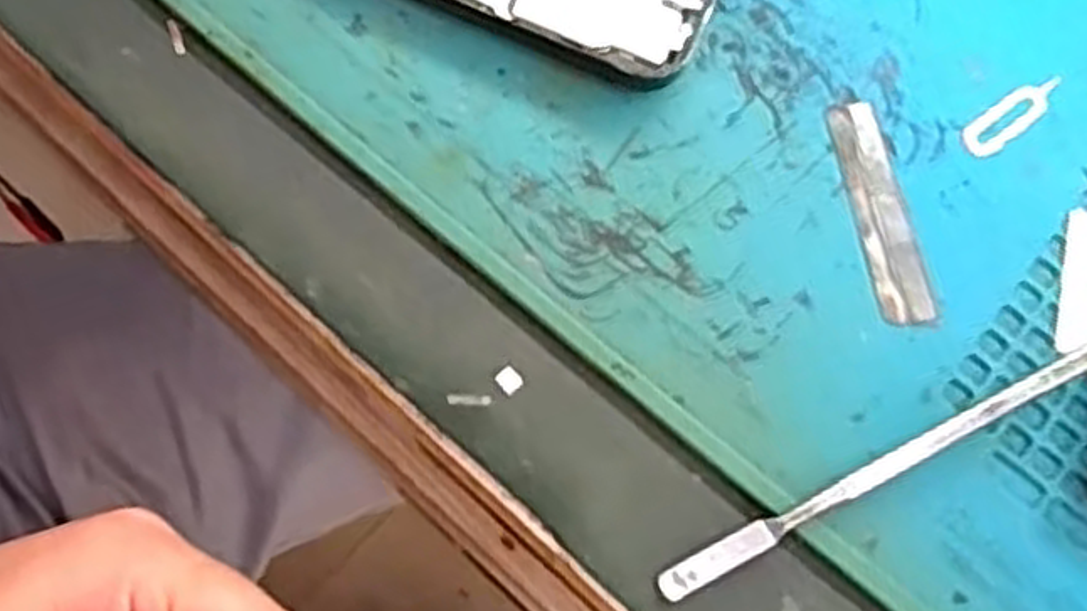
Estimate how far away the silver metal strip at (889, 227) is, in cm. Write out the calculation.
Edges: (843, 101), (915, 328)
Real span ≈ 5.9 cm
Span in the image = √((915 - 843)² + (328 - 101)²) = 238 px
Focal length ≈ 1130 px
Depth = focal length × real span / span in the image = 1130 × 5.9 / 238 = 28.0 cm
